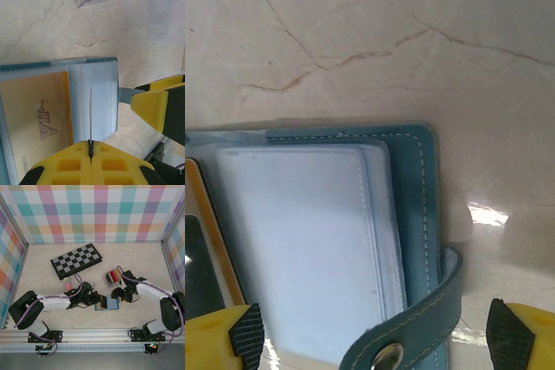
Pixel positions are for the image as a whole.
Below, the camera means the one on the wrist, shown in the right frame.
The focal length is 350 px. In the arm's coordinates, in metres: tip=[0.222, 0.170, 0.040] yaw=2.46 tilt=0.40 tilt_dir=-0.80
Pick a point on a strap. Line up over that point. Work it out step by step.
Strap: at (431, 318)
Going straight down, the gripper lands at: (374, 322)
Offset right in the picture ≈ 0.013 m
Offset up in the picture ≈ -0.001 m
Picture right, in the arm's axes = (cos(yaw), sin(yaw)) = (cos(2.46), sin(2.46)) = (-0.777, 0.630)
Picture up, in the arm's axes = (-sin(yaw), cos(yaw)) = (-0.630, -0.777)
Move = offset right × picture right + offset up × picture up = 0.013 × (-0.777, 0.630) + (-0.001) × (-0.630, -0.777) = (-0.009, 0.009) m
New position = tip + move = (0.222, 0.170) + (-0.009, 0.009) = (0.213, 0.179) m
Length of the move = √((-0.009)² + 0.009²) = 0.013 m
Already lined up (within 0.02 m)? 0.013 < 0.02, so yes
